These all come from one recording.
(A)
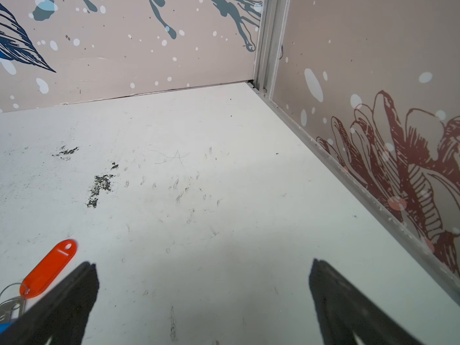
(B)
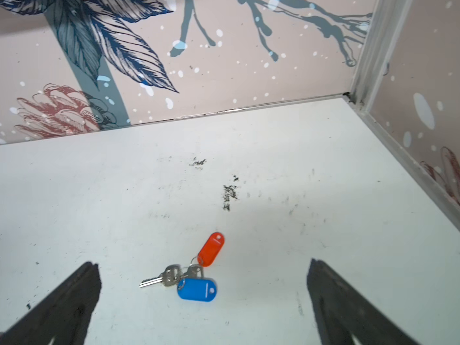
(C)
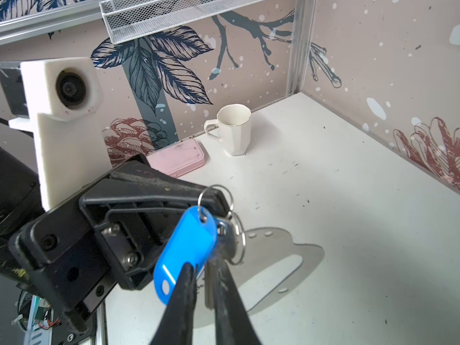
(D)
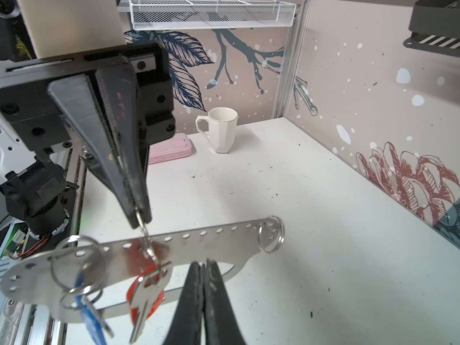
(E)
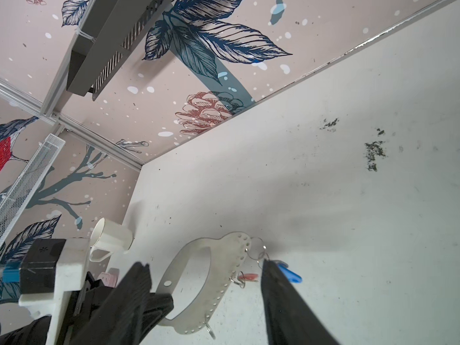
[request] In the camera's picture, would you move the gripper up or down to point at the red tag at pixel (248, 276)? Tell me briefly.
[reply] Down in the wrist-cam view.
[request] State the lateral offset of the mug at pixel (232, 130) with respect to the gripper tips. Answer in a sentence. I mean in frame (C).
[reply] I'd say 0.07m to the right.
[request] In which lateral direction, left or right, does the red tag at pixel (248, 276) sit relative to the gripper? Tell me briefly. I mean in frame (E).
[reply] Right, judging by the image.
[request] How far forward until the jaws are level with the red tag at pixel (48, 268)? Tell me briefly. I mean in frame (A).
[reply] About 0.07m, forward only.
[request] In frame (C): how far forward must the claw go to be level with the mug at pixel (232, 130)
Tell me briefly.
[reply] Around 0.42m forward.
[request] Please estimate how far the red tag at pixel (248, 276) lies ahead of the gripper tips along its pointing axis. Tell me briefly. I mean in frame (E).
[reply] Around 0.17m forward.
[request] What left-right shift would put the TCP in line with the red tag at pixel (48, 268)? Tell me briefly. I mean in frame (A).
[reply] Estimate: 0.13m to the left.
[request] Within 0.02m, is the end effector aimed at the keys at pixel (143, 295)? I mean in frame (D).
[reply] no
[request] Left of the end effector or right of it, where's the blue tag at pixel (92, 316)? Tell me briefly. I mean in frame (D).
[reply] Should be left.
